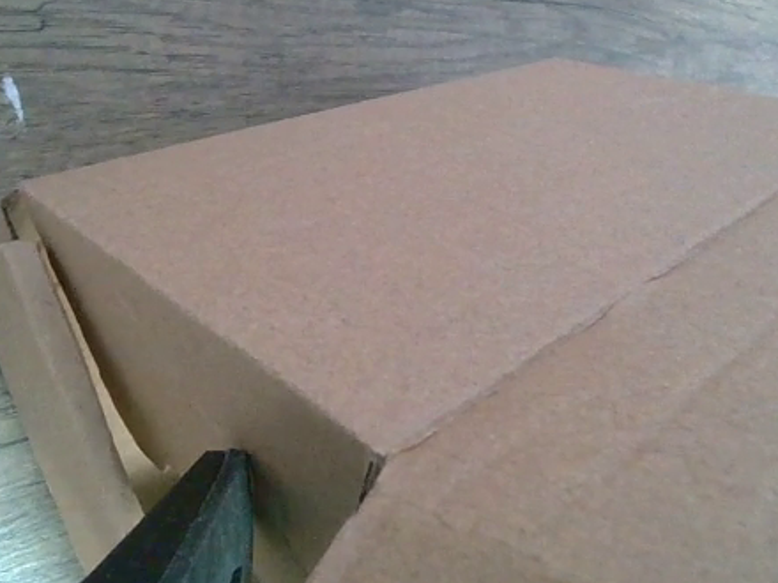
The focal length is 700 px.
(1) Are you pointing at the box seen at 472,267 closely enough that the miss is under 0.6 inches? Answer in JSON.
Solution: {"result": false}
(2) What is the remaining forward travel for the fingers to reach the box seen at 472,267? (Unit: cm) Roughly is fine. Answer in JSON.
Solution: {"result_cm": 2}
